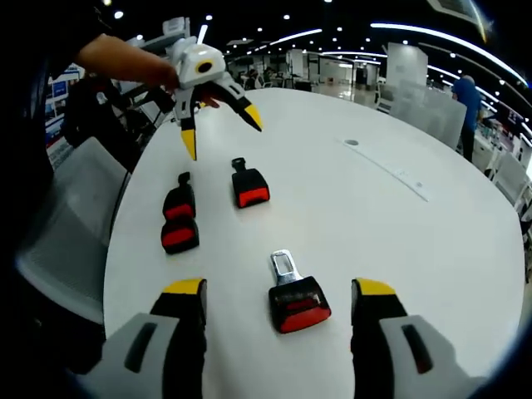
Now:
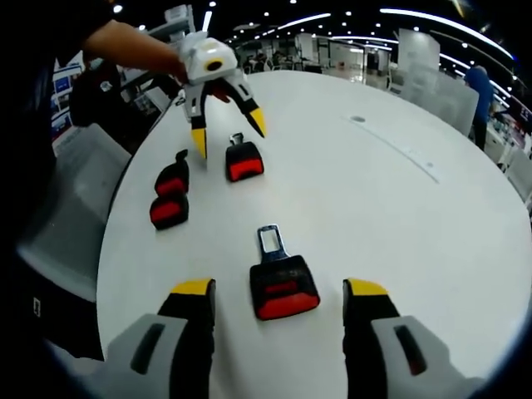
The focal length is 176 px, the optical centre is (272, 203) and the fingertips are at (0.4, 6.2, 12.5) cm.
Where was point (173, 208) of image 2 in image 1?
[185, 234]
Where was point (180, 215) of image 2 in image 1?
[192, 241]
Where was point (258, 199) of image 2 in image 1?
[267, 225]
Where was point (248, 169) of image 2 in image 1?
[255, 196]
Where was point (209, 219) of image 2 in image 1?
[221, 244]
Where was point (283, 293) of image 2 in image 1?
[300, 309]
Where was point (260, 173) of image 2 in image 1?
[266, 200]
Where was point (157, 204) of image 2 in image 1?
[168, 229]
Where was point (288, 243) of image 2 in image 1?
[297, 265]
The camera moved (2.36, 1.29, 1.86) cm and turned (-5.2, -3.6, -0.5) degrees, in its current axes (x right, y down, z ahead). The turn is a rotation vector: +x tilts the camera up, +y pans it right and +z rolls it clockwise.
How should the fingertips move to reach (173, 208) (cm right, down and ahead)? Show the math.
In image 1: (185, 234)
Lens distortion: too large to triangulate
Depth by eye ≈ 18.5 cm
Right of the camera ≈ -11.8 cm
Down from the camera ≈ 0.5 cm
Offset = (right, down, depth) - fingertips = (-11.8, 0.5, 18.5) - (0.4, 6.2, 12.5) = (-12.2, -5.7, 6.0) cm
Would closing now pinch that exact spot? no
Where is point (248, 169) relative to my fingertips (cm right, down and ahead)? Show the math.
In image 1: (255, 196)
Lens distortion: small
Corrected for the turn = (255, 196) rotated by (5.2, 3.6, 0.5) degrees = (266, 180)
Parallax in x = 266 - 248 = 18 px
Pixels from centre = 266 - 272 = -6 px
Depth = (focal length · move right - pixels from centre · move ahead) / parallax = (176 · 2.36 - (-6) · 1.86) / 18 = (415.36 - (-11.16)) / 18 = 426.52 / 18 = 23.7 cm
Right of the camera ≈ -3.4 cm
Down from the camera ≈ -4.8 cm
Offset = (right, down, depth) - fingertips = (-3.4, -4.8, 23.7) - (0.4, 6.2, 12.5) = (-3.8, -11.0, 11.2) cm
Would closing now pinch that exact spot? no
